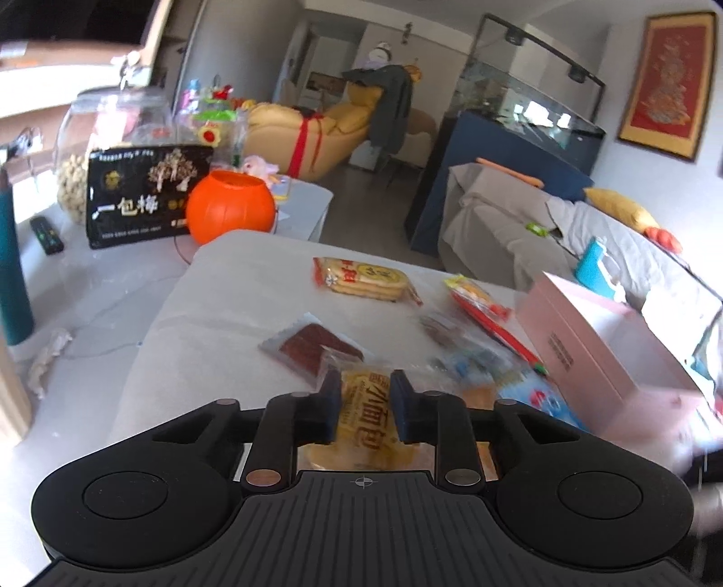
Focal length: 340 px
Q1. Find the depth of pixel x=408, y=344.
A1. Somewhere near 27.5 cm.

Q2. Could you estimate how far pixel x=529, y=301 is from the camera?
A2. It's about 37.3 cm away.

Q3. What's the z-distance of pixel x=271, y=185 from the camera?
A3. 88.6 cm.

Q4. the camera and pixel x=531, y=197 less than 67 cm apart? (Y/N)
A4. N.

Q5. Give me the depth of pixel x=344, y=126.
A5. That's 166.9 cm.

Q6. What's the depth of pixel x=237, y=84 in this frame?
A6. The depth is 317.9 cm.

Q7. Estimate the camera's range to pixel x=237, y=138.
A7. The camera is 55.7 cm from pixel x=237, y=138.

